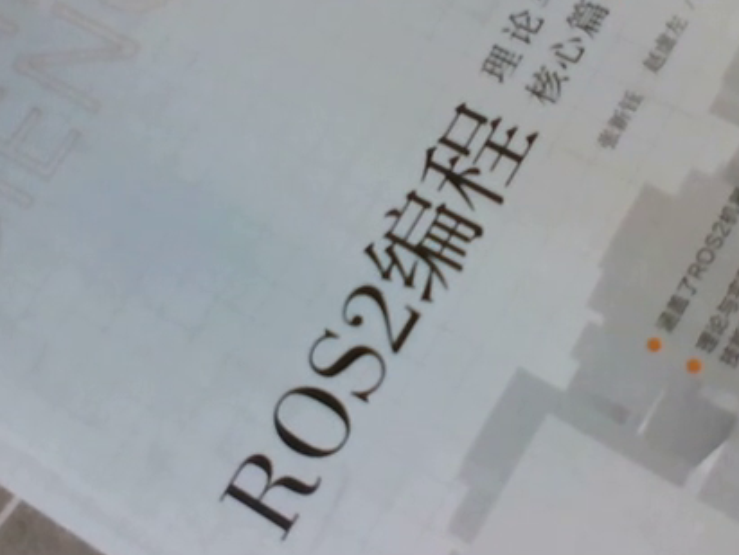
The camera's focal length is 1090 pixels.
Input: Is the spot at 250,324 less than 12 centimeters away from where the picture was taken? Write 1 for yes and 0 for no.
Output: 0
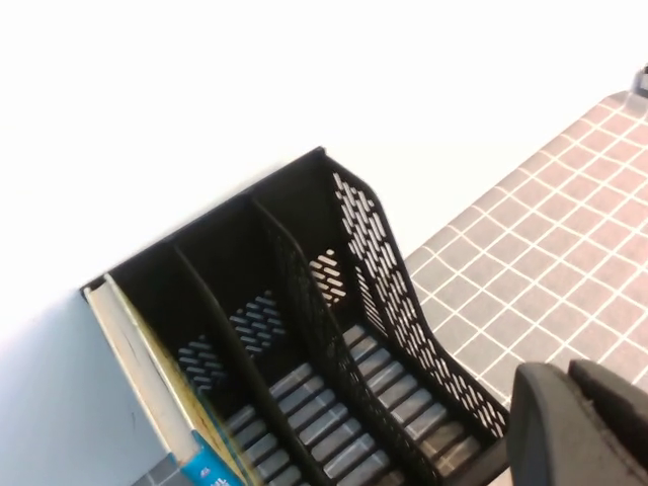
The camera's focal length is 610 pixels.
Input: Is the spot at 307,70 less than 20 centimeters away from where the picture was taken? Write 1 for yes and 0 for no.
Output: 0
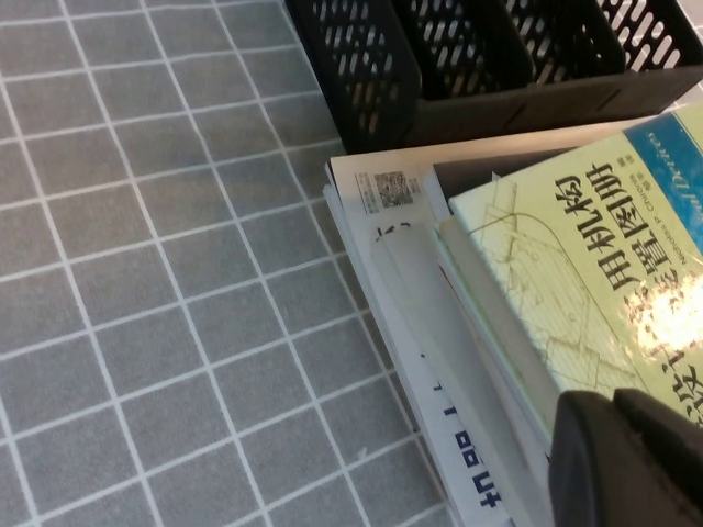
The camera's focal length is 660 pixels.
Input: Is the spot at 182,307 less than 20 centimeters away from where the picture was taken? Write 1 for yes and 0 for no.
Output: 0
